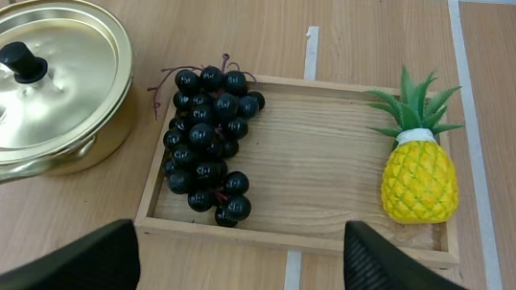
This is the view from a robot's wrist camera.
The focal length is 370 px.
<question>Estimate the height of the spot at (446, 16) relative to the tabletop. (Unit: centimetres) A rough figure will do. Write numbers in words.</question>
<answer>Zero centimetres</answer>
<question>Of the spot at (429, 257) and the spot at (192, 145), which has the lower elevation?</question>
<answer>The spot at (429, 257)</answer>
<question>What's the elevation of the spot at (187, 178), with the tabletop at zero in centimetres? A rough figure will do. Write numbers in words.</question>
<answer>Five centimetres</answer>
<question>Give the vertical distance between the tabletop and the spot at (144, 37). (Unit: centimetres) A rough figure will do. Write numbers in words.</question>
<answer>Zero centimetres</answer>
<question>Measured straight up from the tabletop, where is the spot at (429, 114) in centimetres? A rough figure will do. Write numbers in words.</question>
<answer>Six centimetres</answer>
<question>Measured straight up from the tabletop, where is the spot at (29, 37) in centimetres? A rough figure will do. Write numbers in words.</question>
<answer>Seven centimetres</answer>
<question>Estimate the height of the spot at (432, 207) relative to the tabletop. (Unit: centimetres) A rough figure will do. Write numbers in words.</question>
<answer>Six centimetres</answer>
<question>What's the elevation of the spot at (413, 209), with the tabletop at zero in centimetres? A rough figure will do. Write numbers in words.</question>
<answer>Six centimetres</answer>
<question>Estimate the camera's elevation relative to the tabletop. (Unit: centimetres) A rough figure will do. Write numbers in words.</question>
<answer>Thirty-three centimetres</answer>
